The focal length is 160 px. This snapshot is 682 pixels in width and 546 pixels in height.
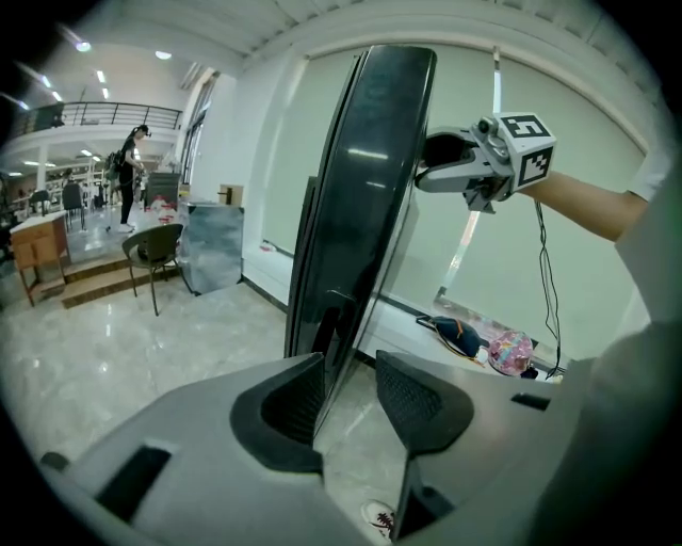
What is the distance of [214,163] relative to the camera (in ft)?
5.041

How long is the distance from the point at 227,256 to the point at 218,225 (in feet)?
1.069

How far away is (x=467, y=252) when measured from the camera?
849 mm

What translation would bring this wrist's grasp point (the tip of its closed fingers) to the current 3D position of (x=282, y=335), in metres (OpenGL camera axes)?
(-0.505, -0.428, -1.051)

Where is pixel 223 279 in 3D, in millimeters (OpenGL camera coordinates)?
(-1261, -64, -1411)

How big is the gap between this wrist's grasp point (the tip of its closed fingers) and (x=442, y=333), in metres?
0.988

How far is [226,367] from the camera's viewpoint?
76.9cm

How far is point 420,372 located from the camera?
76 millimetres

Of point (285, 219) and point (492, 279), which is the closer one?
point (492, 279)

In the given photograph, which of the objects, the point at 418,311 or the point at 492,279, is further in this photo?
the point at 418,311

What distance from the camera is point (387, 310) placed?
1.098 m

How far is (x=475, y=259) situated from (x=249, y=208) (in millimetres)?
1907

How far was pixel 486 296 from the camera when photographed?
842 mm

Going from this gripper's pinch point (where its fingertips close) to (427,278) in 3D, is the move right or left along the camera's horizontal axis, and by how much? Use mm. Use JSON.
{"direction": "right", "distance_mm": 529}

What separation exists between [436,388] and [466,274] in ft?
3.550

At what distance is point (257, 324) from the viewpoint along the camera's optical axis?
1176 millimetres

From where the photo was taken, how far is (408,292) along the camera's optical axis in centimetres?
108.6

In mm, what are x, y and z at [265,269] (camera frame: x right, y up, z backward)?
(-744, 40, -1390)

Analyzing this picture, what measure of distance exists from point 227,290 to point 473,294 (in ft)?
6.920

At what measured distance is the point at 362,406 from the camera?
79.4 cm

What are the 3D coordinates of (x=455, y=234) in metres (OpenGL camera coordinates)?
(0.662, 0.241, -0.860)

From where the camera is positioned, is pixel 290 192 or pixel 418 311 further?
pixel 290 192

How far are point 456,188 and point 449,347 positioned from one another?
0.993 metres

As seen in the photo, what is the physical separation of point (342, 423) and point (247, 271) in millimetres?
1575

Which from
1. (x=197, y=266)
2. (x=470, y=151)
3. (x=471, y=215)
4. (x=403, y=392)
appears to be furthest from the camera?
(x=197, y=266)

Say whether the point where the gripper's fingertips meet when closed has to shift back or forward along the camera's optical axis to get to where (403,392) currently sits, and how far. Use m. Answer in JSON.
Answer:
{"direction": "back", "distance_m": 0.030}

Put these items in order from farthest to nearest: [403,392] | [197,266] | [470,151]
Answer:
[197,266], [470,151], [403,392]
